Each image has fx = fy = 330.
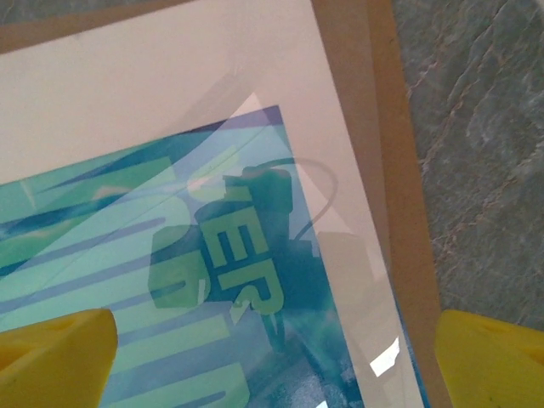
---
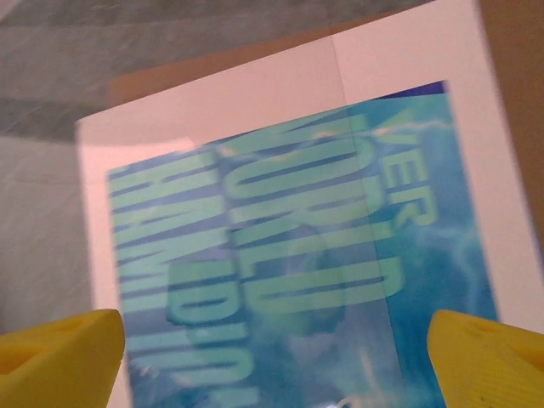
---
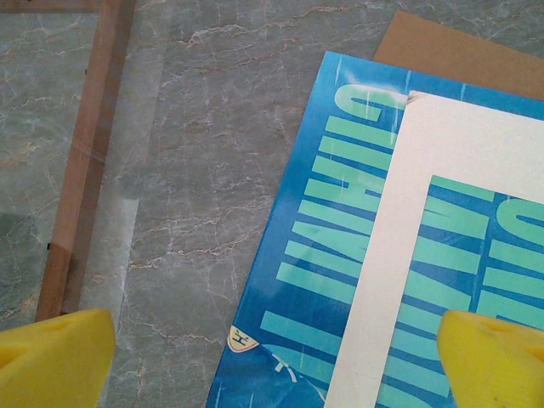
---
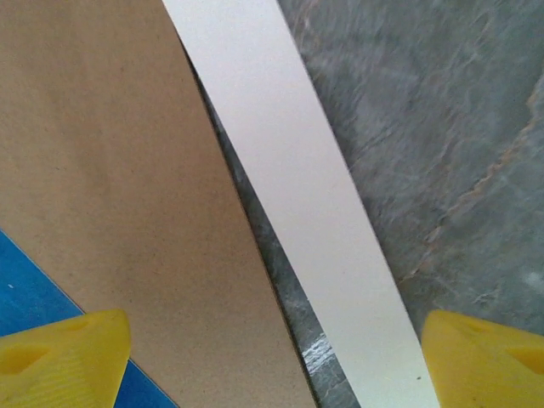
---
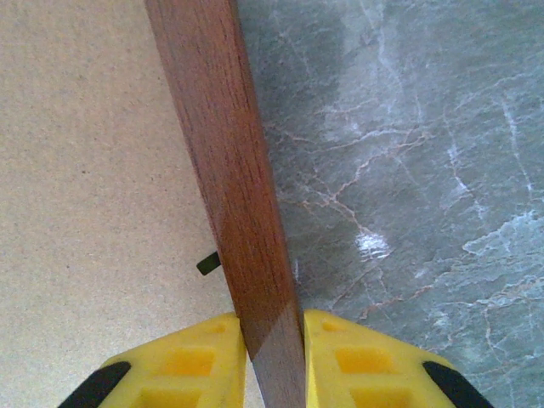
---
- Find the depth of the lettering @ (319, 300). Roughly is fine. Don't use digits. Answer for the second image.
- Twenty-one centimetres
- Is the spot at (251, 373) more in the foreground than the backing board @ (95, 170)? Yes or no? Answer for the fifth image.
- No
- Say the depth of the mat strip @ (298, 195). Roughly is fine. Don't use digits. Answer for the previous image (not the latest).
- Nine centimetres
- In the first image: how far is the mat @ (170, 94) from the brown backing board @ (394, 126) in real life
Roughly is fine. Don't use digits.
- Ten centimetres
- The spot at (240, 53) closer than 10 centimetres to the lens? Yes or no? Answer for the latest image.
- Yes
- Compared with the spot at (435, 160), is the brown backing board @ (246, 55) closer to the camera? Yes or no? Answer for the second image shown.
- No
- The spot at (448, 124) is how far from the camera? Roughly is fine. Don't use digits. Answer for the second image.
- Twenty centimetres
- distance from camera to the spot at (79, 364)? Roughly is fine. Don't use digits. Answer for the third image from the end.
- Eight centimetres
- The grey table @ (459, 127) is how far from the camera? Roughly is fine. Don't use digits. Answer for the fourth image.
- Nine centimetres
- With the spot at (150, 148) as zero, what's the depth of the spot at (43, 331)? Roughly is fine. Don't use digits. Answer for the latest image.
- Two centimetres
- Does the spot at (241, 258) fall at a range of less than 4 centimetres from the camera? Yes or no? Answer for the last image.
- No
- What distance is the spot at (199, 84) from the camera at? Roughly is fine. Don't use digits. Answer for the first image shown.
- Fourteen centimetres
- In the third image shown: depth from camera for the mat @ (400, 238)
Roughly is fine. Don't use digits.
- Nineteen centimetres
